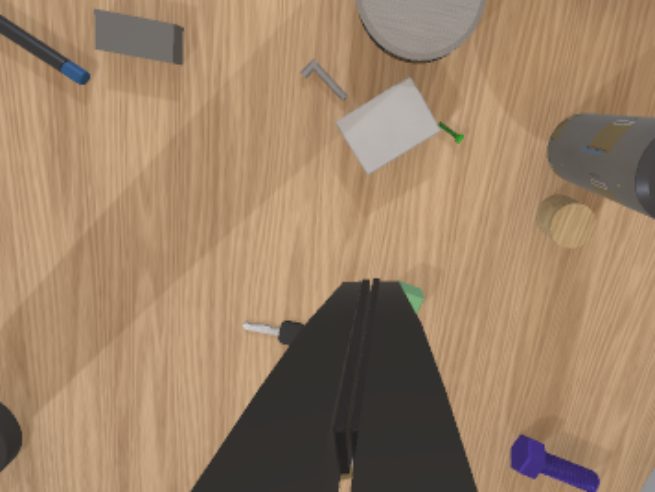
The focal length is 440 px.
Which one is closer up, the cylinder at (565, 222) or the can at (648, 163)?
The can.
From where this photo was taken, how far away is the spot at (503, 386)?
387 mm.
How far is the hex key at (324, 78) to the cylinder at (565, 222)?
205 mm.
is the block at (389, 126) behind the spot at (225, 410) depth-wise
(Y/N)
N.
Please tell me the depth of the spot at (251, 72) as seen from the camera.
332 mm.
